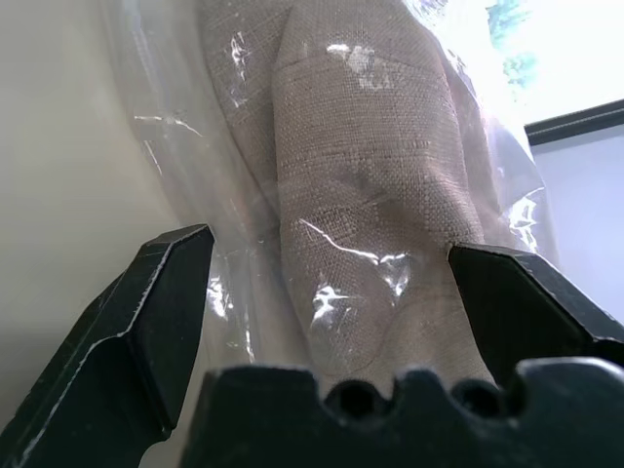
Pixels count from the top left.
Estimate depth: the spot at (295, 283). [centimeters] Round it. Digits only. 10
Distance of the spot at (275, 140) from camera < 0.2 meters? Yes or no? yes
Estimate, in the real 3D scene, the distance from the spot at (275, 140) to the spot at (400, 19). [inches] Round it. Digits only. 2
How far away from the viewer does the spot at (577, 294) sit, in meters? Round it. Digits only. 0.07
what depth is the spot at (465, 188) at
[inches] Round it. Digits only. 4
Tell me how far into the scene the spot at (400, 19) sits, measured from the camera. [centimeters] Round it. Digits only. 11
